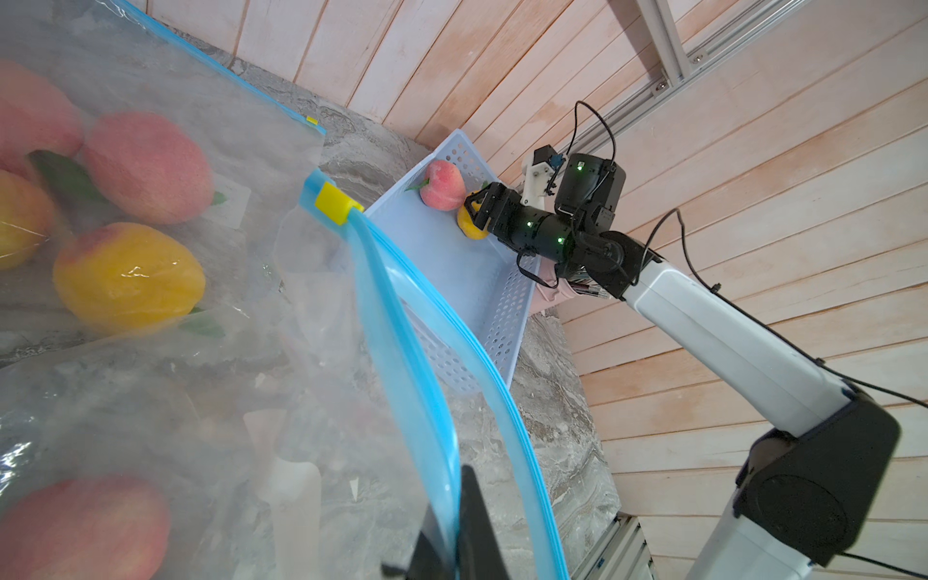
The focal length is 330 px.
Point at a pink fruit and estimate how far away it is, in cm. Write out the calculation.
Location: (150, 170)
Edges: (119, 207), (180, 128)
Apparent size = √((180 − 119)² + (207 − 128)²) = 100 px
Physical size ≈ 7.3 cm
Distance = focal length × physical size ÷ apparent size = 330 × 7.3 ÷ 100 = 24.1 cm
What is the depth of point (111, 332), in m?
0.20
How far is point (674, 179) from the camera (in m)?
0.61
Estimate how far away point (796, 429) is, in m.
0.29
